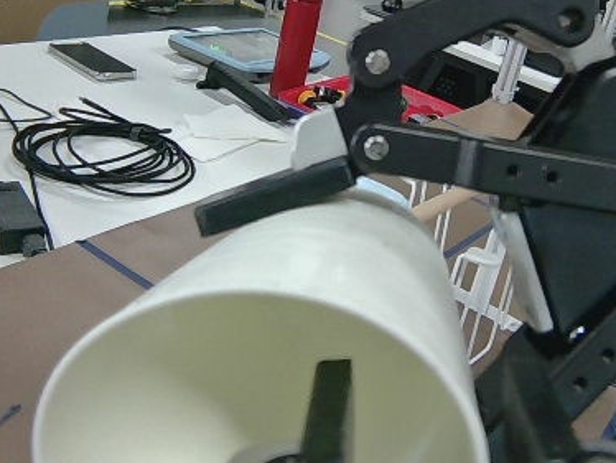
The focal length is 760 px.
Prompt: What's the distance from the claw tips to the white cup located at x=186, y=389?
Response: 2.4 in

